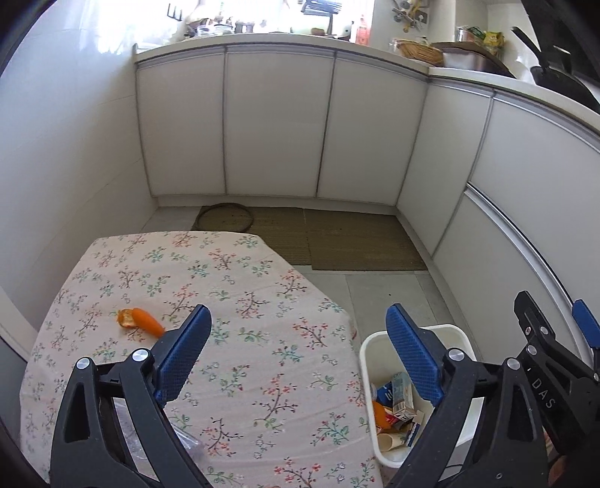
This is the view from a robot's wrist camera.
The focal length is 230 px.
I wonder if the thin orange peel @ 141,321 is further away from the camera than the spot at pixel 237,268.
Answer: No
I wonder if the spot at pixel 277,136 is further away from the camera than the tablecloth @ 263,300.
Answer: Yes
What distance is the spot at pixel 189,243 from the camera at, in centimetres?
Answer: 44 cm
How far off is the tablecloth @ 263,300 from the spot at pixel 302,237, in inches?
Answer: 23 in
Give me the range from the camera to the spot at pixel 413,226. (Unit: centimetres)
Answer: 91 cm
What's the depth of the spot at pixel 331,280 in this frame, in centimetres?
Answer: 77 cm
